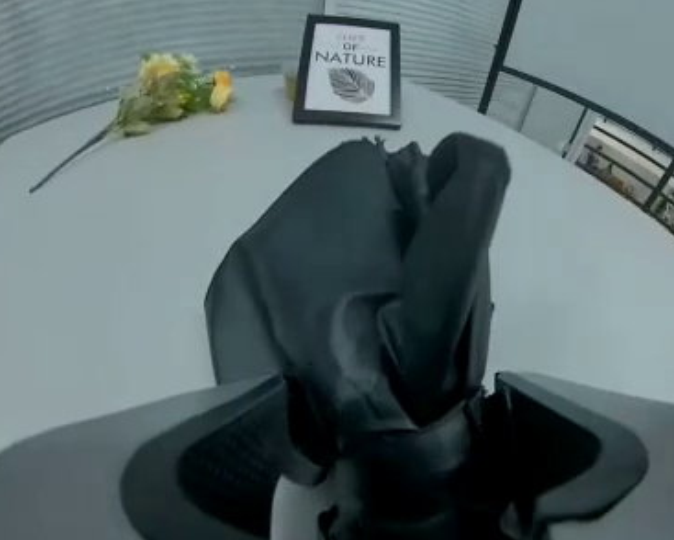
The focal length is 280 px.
- Is it more than 20 centimetres from the camera to the surface at 414,94? (yes/no)
- yes
- Along the viewing direction, how far away is the surface at 401,357? No need to be exact. Don't use digits.
- ten centimetres
- depth of the surface at 480,111
No need to be exact. Don't use digits.
- eighty centimetres
- Estimate how far from the lens the surface at 243,26 is. No need to be exact. Don't use digits.
- fifty-one centimetres
- Is the surface at 434,109 less than 60 centimetres away from where the picture was taken? (yes/no)
- yes
- What's the spatial distance between the surface at 390,371 and the surface at 480,111? No need to be exact. Don't use digits.
- one hundred five centimetres
